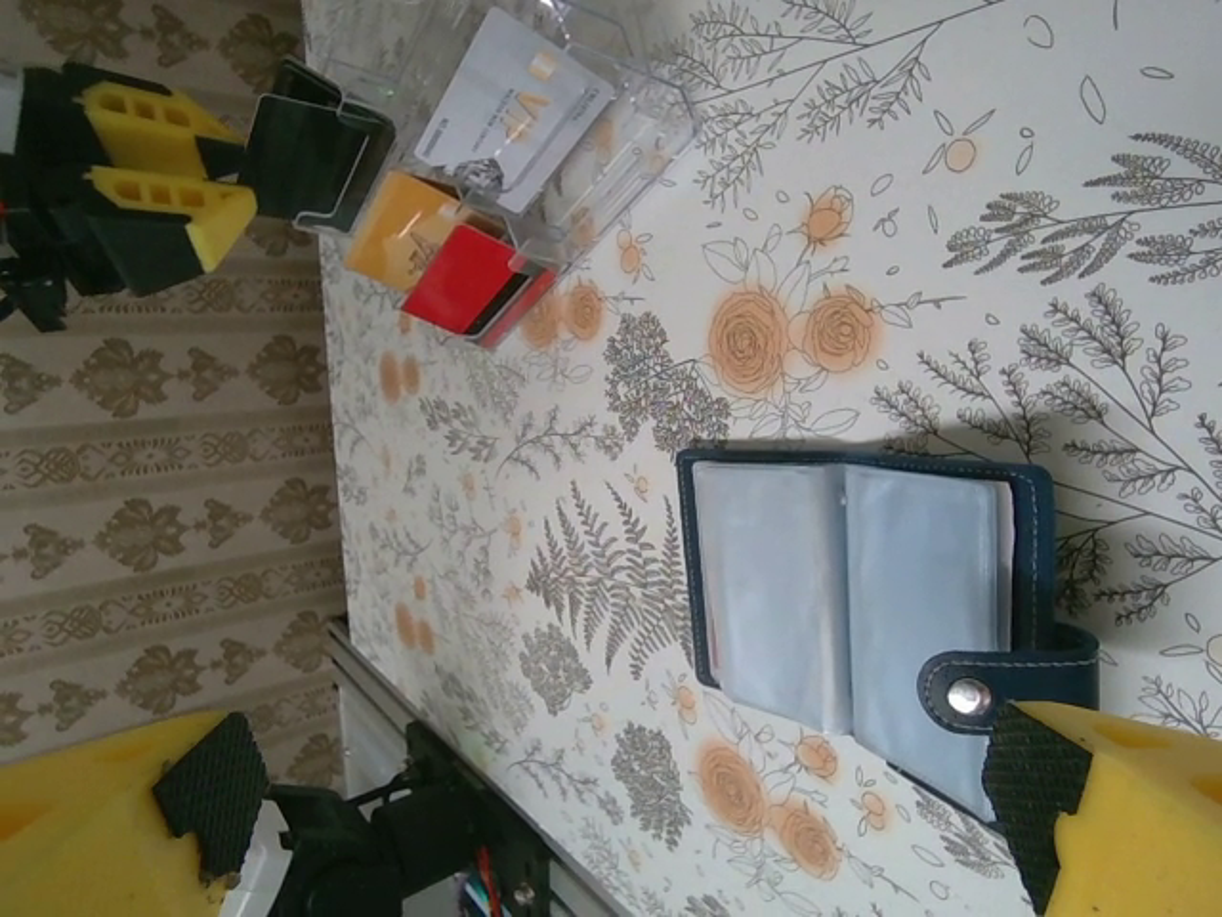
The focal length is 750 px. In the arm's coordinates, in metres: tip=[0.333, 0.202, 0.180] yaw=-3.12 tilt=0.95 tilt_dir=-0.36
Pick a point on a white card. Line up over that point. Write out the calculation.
White card: pixel (506, 106)
Going straight down, the gripper lands at: (1120, 533)
Offset right in the image: about -0.211 m
Offset up in the image: about 0.152 m
Image right, in the arm's axes = (cos(yaw), sin(yaw)) = (cos(-3.12), sin(-3.12)) = (-1.000, -0.022)
Image up, in the arm's axes = (-sin(yaw), cos(yaw)) = (0.022, -1.000)
Move = offset right * image right + offset up * image up = -0.211 * (-1.000, -0.022) + 0.152 * (0.022, -1.000) = (0.214, -0.147) m
New position = tip + move = (0.333, 0.202) + (0.214, -0.147) = (0.547, 0.055) m
Length of the move = sqrt(0.214^2 + (-0.147)^2) = 0.260 m
Lined up already (within 0.02 m)? 0.260 >= 0.02, so no
